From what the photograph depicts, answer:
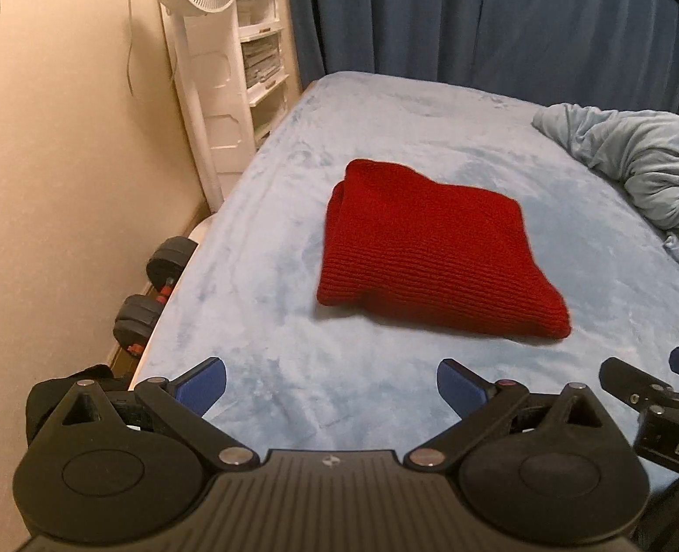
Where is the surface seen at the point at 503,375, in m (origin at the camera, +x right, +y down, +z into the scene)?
(0.187, 0.112, 0.324)

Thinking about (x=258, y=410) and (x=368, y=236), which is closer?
(x=258, y=410)

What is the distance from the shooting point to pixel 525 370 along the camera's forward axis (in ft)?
1.07

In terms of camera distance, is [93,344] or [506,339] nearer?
[506,339]

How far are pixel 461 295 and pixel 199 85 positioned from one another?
1018mm

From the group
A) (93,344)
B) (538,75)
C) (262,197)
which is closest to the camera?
(262,197)

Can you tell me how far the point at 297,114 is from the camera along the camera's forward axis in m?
0.86

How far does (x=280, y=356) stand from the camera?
1.114 feet

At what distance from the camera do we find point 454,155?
693 mm

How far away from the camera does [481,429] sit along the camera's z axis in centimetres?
6.8

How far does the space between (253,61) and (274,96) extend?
0.773 feet

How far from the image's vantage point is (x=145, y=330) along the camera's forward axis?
69.4cm

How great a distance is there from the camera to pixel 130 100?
67.9cm

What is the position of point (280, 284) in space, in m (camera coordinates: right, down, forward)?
(-0.076, 0.011, 0.413)

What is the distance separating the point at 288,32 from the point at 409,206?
121.6cm

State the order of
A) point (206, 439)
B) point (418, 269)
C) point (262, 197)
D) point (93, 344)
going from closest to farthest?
point (206, 439), point (418, 269), point (262, 197), point (93, 344)

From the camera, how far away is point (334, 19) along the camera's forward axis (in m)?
1.02

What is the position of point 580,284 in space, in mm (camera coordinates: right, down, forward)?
(393, 11, 427)

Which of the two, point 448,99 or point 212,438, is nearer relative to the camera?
point 212,438

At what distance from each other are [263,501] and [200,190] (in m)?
1.29

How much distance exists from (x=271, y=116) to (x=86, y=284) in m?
0.92

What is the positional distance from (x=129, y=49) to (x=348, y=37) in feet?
2.83

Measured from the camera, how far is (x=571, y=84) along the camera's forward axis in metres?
0.98
